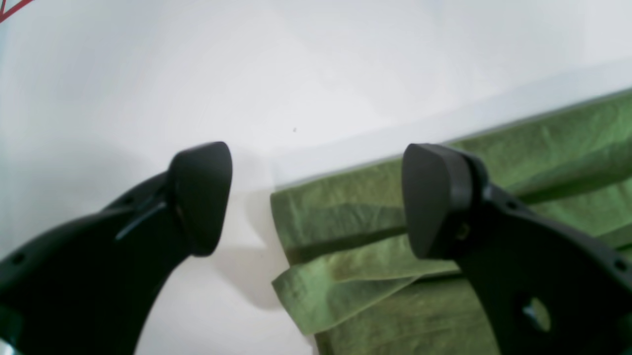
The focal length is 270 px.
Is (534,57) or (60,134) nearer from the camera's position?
(534,57)

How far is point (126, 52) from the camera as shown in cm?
23.3

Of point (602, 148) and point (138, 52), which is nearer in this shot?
point (602, 148)

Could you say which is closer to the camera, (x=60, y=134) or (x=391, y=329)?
(x=391, y=329)

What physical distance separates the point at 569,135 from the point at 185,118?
27.1 centimetres

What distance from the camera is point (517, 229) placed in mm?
62

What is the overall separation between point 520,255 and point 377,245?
0.334 ft

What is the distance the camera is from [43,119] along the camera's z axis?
24.9 centimetres

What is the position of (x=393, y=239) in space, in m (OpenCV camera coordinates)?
(0.043, 0.036, 0.161)

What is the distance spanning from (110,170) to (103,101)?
2.49 inches

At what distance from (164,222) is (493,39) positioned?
0.210 m

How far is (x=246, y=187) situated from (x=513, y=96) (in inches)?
7.86

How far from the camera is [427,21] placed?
0.590 feet

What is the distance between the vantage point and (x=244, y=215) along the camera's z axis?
0.214 m

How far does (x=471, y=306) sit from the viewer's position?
16.4 cm

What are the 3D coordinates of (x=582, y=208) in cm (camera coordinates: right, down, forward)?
(15.3, 1.6, 15.5)

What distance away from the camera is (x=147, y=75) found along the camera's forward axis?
0.754 feet

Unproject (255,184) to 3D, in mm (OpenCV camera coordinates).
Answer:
(-53, 3, 216)

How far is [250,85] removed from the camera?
21.2 cm

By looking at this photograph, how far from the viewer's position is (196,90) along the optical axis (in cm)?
22.2

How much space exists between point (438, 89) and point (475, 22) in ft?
0.157
